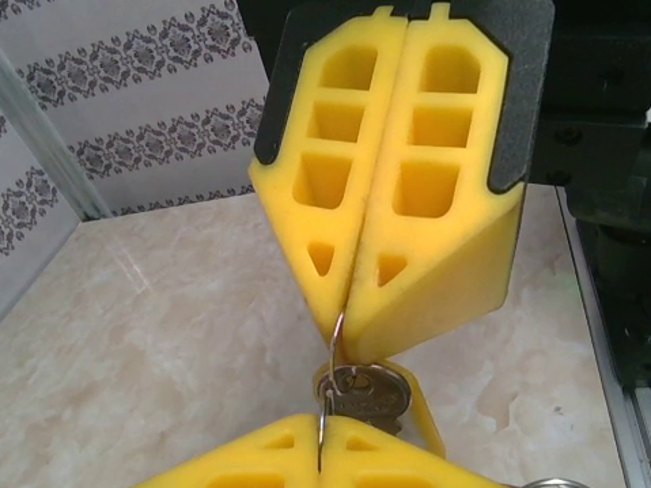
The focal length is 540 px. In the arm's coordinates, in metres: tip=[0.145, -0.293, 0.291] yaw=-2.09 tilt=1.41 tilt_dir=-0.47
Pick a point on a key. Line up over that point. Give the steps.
Key: pixel (364, 394)
Going straight down, the gripper lands: below the picture
Offset right in the picture ≈ 0.007 m
Offset up in the picture ≈ 0.014 m
Picture right, in the arm's axes = (cos(yaw), sin(yaw)) = (cos(-2.09), sin(-2.09)) = (-0.496, -0.868)
Picture up, in the arm's axes = (-sin(yaw), cos(yaw)) = (0.868, -0.496)
Move = offset right × picture right + offset up × picture up = 0.007 × (-0.496, -0.868) + 0.014 × (0.868, -0.496) = (0.009, -0.013) m
Goal = tip + move = (0.145, -0.293) + (0.009, -0.013) = (0.154, -0.306) m
Distance to move = √(0.009² + (-0.013)²) = 0.016 m
Already lined up (within 0.02 m)? 0.016 < 0.02, so yes
